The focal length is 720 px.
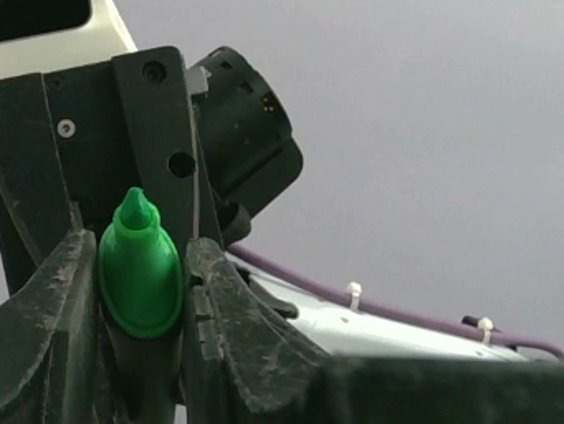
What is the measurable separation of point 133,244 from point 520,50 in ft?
2.548

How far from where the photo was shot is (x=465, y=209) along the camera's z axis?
82.7cm

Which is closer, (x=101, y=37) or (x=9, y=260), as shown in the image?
(x=9, y=260)

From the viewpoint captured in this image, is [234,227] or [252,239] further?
[252,239]

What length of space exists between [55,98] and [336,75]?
0.615 meters

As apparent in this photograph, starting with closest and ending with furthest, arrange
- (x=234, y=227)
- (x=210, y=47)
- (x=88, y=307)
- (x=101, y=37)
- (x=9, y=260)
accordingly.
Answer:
(x=88, y=307) → (x=9, y=260) → (x=101, y=37) → (x=234, y=227) → (x=210, y=47)

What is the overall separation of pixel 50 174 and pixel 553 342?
2.451ft

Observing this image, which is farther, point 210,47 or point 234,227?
point 210,47

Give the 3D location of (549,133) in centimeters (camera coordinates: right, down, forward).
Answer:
(28.3, -8.7, 83.2)

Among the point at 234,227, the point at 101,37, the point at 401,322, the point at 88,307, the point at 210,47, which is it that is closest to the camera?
the point at 88,307

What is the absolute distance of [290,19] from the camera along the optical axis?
2.626ft

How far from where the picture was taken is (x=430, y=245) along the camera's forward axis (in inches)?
32.50

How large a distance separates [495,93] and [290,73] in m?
0.222

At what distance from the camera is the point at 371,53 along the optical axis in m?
0.810

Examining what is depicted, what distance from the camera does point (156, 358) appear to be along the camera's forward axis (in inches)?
5.35

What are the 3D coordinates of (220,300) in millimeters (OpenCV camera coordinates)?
(-9, 13, 104)

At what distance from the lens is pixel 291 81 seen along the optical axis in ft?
2.633

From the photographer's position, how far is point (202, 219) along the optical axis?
0.212m

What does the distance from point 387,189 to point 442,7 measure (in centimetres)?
20.9

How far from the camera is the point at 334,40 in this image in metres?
0.806

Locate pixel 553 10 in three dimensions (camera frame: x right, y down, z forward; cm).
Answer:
(28.9, -22.0, 82.6)

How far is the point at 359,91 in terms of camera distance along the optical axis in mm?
811

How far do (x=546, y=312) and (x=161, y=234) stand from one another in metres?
0.779
